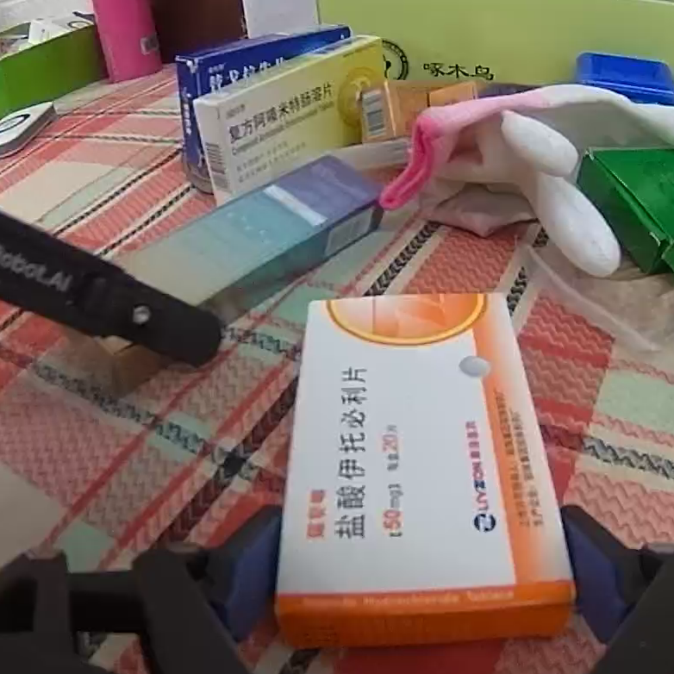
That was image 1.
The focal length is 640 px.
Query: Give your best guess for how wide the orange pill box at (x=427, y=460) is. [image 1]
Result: Approx. 59 millimeters.
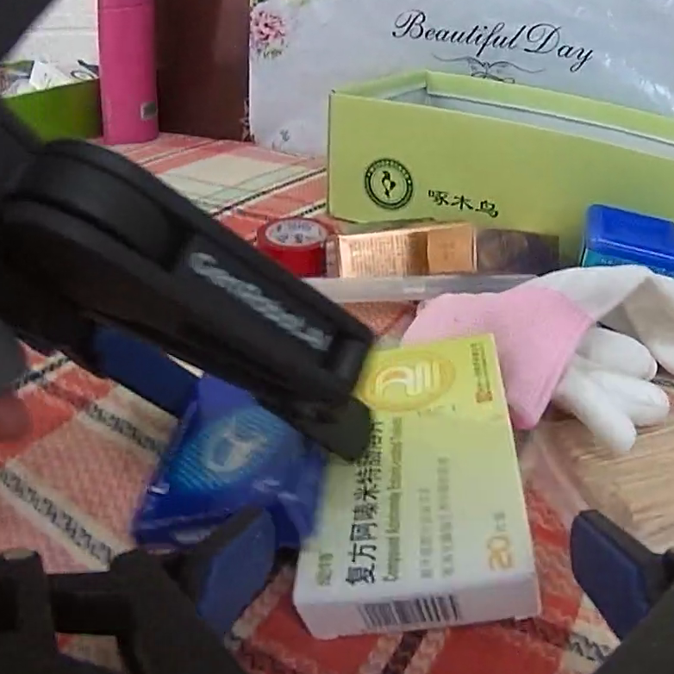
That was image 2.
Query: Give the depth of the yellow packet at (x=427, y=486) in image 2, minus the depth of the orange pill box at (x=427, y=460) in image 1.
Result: 40 millimeters.
